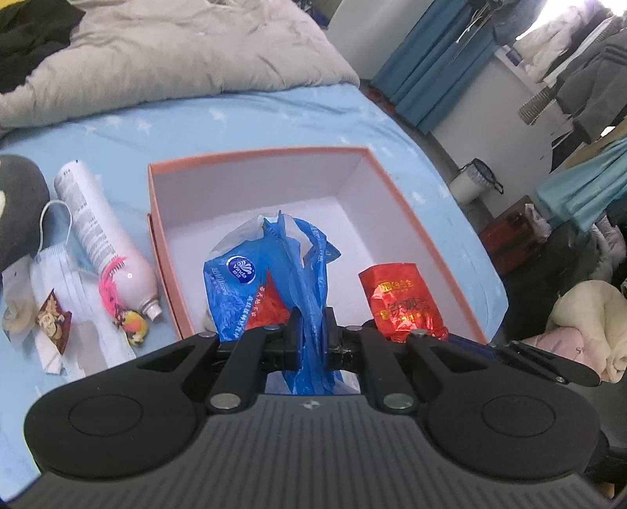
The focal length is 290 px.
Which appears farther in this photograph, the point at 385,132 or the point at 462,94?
the point at 462,94

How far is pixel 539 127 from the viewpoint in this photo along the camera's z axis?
137.8cm

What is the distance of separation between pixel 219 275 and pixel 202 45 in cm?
49.8

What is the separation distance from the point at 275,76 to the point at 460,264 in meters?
0.567

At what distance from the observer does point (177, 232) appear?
0.347 metres

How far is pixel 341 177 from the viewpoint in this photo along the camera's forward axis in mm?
441

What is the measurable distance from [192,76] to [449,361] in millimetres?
540

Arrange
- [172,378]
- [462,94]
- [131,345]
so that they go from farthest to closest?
[462,94]
[131,345]
[172,378]

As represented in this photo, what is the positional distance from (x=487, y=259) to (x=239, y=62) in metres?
0.720

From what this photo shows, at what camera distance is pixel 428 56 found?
1.677 meters

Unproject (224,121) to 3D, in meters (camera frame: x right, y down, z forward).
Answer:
(-0.157, -0.220, 0.472)

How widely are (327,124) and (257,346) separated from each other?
0.595 m

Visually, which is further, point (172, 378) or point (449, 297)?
point (449, 297)

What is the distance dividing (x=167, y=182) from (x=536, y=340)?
4.758 feet

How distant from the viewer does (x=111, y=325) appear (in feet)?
0.838

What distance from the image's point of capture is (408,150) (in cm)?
70.5

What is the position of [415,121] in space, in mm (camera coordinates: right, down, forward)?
(776, -945, 1990)

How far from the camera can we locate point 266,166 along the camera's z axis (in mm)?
343

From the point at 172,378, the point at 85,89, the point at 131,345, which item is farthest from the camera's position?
the point at 85,89

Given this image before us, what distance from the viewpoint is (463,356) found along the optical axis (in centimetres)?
8.0

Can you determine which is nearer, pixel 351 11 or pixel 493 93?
pixel 351 11

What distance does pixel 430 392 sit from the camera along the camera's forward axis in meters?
0.068

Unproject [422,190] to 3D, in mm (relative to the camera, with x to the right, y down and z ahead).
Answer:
(253, -129, 641)
